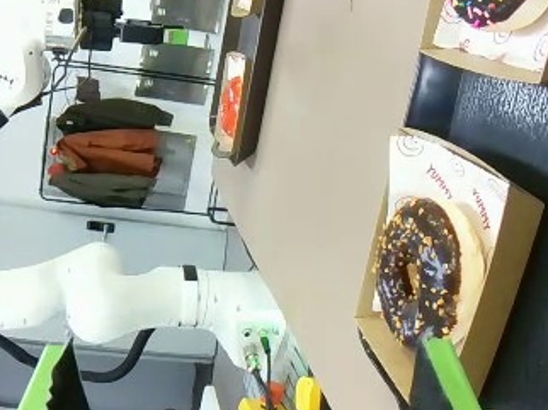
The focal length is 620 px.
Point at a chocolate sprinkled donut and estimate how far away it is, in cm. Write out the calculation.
Location: (419, 240)
Endpoints: (417, 199), (417, 337)
Size in pixels = 337 - 199 = 138 px
Physical size ≈ 8.3 cm
Depth = focal length × physical size / size in pixels = 620 × 8.3 / 138 = 37.3 cm
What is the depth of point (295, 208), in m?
0.704
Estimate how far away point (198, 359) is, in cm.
483.8
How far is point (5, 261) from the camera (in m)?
4.393
